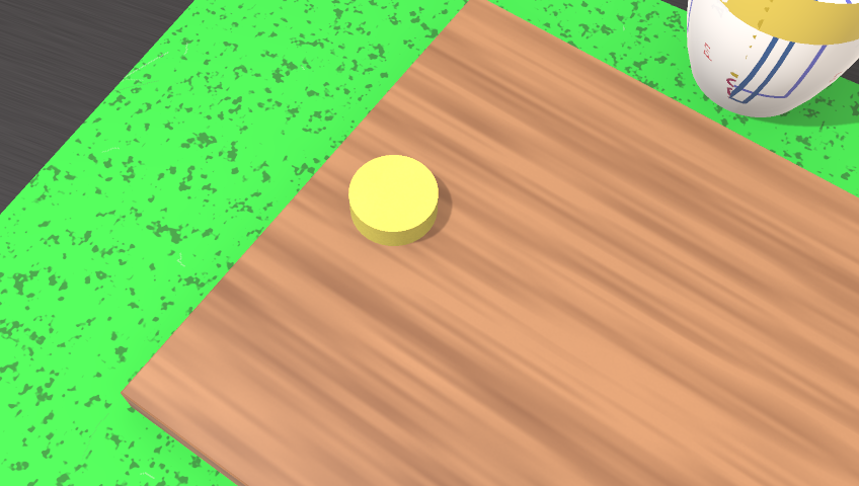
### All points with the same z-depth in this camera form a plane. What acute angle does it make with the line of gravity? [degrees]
About 62 degrees

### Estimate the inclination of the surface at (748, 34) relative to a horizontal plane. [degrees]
About 86 degrees

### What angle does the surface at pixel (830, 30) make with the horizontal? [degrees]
About 88 degrees

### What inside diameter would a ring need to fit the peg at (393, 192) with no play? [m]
About 0.03 m

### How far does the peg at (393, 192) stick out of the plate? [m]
About 0.01 m

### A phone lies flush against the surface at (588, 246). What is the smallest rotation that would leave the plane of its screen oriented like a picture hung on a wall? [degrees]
About 90 degrees

